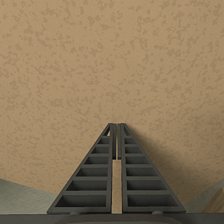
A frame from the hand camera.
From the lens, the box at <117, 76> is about 0.13 meters away.
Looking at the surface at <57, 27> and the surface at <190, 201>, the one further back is the surface at <190, 201>.
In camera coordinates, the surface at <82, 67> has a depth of 0.13 meters.
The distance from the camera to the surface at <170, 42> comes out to 0.12 meters.
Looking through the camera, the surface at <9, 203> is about 0.30 meters away.
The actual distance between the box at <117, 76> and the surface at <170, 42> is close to 0.04 meters.
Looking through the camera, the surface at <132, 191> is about 0.10 meters away.
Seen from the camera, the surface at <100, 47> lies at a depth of 0.12 meters.
